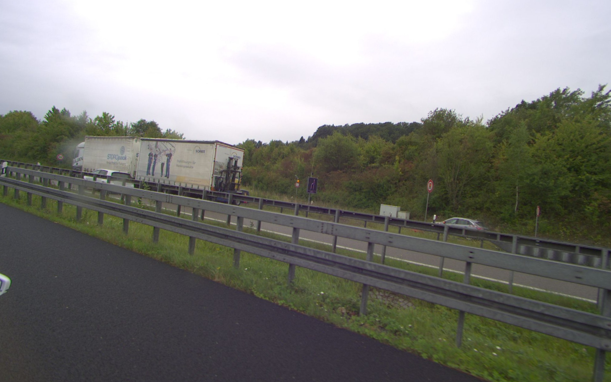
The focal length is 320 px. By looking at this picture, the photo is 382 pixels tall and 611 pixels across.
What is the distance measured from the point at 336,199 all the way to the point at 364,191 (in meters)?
5.17

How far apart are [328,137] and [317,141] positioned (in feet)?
6.61

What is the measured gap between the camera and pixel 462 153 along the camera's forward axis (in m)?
33.8

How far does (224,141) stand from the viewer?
19.1m

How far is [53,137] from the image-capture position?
56.3 meters

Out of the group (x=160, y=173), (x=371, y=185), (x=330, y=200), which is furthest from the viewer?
(x=330, y=200)

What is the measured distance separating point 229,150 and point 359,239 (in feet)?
53.1

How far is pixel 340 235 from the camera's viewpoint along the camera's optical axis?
4.71 meters

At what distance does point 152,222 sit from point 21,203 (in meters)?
8.81

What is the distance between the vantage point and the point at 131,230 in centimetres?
963

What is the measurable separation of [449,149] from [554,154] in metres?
9.03

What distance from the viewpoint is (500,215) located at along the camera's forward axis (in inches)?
1167

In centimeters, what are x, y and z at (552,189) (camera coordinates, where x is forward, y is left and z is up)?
(2719, -2136, 9)

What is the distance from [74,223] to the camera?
27.6 feet

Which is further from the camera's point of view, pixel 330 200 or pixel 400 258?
pixel 330 200

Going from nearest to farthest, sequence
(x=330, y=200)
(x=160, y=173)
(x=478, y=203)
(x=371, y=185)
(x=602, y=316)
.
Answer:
(x=602, y=316), (x=160, y=173), (x=478, y=203), (x=371, y=185), (x=330, y=200)

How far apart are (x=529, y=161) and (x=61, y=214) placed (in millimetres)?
32924

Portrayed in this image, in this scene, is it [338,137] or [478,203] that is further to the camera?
[338,137]

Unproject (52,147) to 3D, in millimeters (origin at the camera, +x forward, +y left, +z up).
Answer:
(54268, 43203, 7137)

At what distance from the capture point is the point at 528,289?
656 centimetres

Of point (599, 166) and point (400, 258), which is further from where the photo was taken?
point (599, 166)

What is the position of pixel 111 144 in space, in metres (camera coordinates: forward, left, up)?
(26.04, 15.93, 3.69)

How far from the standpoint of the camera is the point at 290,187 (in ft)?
199
